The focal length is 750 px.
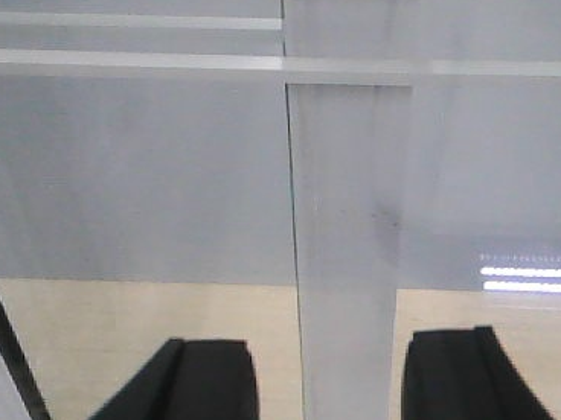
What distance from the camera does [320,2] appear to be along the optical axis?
1.445 feet

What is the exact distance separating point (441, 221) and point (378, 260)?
6.8 cm

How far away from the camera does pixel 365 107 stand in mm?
489

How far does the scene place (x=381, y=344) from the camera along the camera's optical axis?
669mm

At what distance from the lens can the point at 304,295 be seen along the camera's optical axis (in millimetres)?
638

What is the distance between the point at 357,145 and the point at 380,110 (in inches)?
1.36

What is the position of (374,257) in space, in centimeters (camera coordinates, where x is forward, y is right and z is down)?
(60.2, 7.5, 3.9)

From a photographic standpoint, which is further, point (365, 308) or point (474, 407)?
point (365, 308)

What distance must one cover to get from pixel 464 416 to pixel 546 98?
392mm

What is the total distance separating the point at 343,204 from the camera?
55.6cm

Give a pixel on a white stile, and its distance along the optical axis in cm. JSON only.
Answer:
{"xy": [348, 314], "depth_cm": 64.4}

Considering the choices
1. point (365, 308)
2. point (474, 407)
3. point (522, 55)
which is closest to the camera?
point (474, 407)

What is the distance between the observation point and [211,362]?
0.11 m

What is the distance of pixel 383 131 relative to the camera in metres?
0.50

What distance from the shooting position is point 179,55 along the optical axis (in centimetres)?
47.2

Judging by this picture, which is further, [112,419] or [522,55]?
[522,55]

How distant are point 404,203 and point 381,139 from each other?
0.195 ft

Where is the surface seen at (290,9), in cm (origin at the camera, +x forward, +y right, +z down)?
(44.9, 0.6, -12.0)
